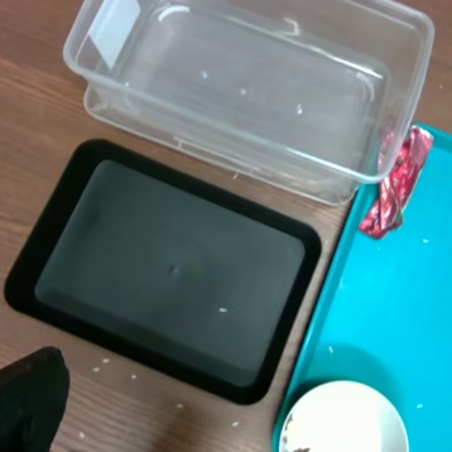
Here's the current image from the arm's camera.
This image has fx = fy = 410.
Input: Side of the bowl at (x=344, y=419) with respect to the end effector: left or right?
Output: right
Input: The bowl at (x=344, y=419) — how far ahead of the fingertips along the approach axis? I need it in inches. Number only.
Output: 8.2
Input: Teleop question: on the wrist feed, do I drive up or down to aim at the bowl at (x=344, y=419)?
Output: down
